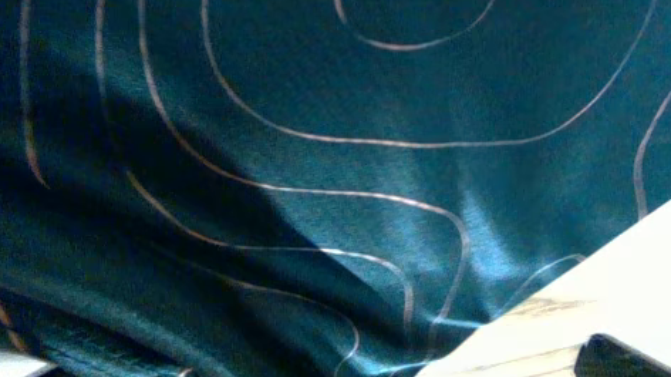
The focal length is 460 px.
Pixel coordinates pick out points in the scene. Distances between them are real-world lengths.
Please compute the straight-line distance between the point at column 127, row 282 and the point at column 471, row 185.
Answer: 7.3 centimeters.
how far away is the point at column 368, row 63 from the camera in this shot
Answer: 8.3 centimeters.
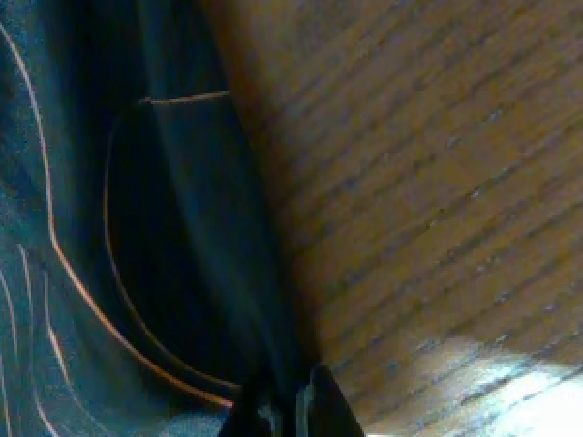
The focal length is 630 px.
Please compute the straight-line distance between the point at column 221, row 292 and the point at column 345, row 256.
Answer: 1.9 centimeters.
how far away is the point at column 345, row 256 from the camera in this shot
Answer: 8.9 centimeters.
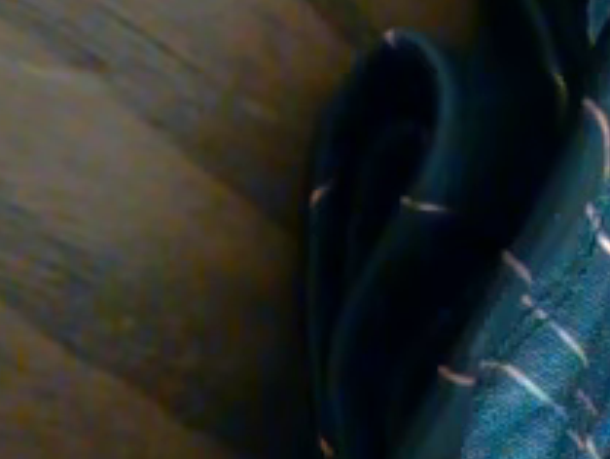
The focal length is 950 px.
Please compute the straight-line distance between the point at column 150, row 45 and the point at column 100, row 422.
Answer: 2.8 centimeters.
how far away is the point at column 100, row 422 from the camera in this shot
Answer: 7.2 centimeters.
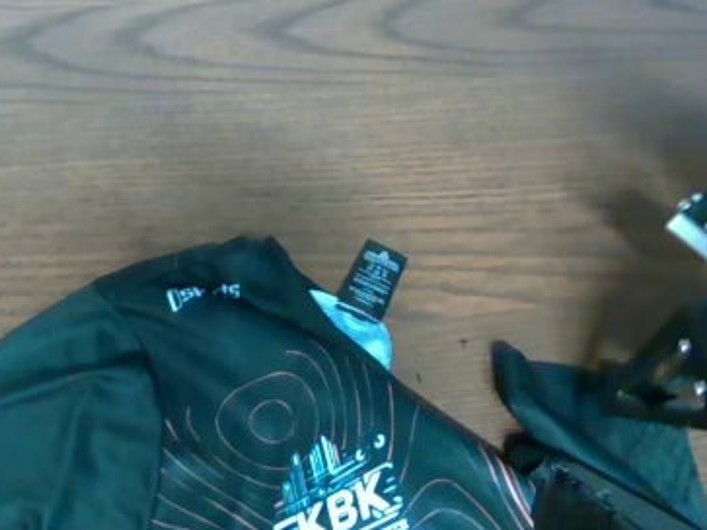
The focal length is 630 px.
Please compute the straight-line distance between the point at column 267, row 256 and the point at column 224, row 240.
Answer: 3.1 centimeters.
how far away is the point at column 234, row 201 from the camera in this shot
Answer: 42.3 centimeters.
